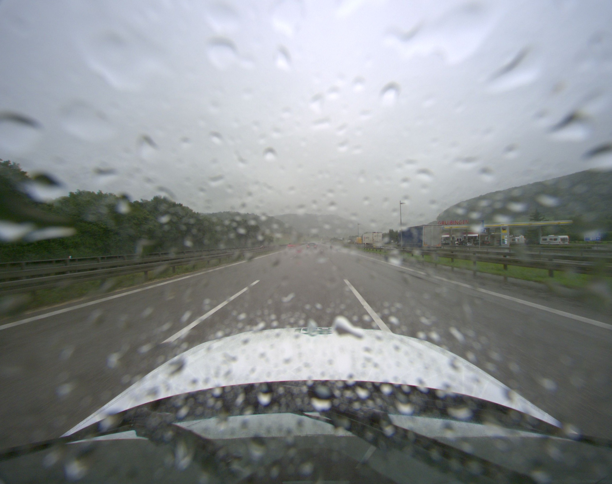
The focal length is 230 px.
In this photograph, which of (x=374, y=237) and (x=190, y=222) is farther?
(x=374, y=237)

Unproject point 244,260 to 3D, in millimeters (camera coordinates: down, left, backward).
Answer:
(1700, 5617, -19504)

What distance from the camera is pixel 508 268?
10481 mm

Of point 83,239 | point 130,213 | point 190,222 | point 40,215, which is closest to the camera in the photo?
point 40,215

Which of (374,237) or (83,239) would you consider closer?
(83,239)

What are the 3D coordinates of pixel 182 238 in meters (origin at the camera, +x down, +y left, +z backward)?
(-0.51, 29.96, -53.74)

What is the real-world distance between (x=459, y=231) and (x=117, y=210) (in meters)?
47.2

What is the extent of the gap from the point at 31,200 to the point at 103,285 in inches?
1301

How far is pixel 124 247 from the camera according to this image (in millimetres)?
36481

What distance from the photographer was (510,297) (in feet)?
19.8

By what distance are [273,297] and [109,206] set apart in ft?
141

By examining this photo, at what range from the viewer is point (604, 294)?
6.36 meters

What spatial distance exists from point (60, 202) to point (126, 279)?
4194cm

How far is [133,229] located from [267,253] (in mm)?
24507

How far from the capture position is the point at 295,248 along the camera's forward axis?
42.5m

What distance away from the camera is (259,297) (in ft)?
20.9

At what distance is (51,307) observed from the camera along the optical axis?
5.87 metres

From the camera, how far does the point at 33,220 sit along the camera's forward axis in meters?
25.7

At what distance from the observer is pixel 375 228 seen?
60.9m

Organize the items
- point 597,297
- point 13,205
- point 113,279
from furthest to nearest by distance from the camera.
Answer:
point 13,205
point 113,279
point 597,297

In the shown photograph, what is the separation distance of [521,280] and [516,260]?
1469 millimetres

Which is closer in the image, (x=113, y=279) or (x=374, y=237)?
(x=113, y=279)

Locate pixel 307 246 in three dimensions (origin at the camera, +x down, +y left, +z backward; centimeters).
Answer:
(91, 41, -3682)
